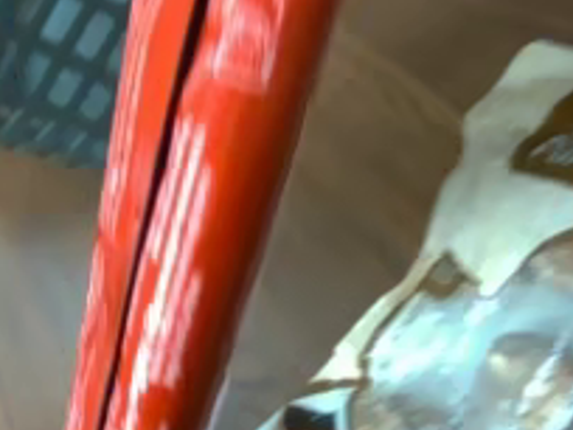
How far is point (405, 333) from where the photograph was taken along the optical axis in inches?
15.64

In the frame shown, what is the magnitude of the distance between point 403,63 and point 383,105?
0.076 feet

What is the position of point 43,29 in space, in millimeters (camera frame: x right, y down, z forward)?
(-136, -103, 507)

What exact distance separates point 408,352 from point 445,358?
2.0 cm

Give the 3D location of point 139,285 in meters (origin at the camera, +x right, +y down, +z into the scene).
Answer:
(-0.015, 0.007, 0.094)

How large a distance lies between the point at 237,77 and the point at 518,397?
0.276 metres

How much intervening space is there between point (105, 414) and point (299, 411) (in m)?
0.311

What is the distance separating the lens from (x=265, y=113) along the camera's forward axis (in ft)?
0.278

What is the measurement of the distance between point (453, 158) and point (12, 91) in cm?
25.1

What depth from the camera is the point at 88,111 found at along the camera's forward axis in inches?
21.65

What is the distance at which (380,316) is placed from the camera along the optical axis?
40.6 cm

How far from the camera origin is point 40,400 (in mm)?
626

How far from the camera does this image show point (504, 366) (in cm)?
34.6

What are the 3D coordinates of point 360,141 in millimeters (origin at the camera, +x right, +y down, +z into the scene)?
(37, -36, 482)

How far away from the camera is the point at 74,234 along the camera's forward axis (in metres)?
0.675

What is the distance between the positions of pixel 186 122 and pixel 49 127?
0.481m

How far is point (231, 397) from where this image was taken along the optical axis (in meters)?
0.483

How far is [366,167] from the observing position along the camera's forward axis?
47.1cm
